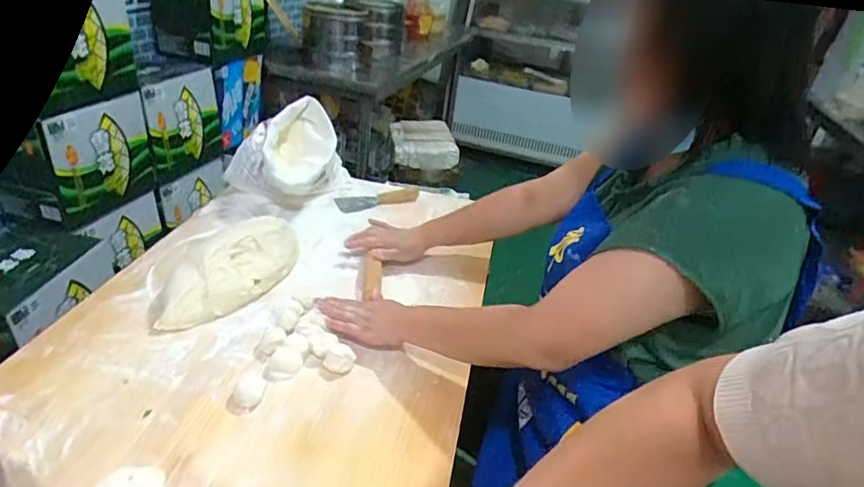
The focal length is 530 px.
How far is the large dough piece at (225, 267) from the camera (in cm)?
86.5
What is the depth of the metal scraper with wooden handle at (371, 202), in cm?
120.4
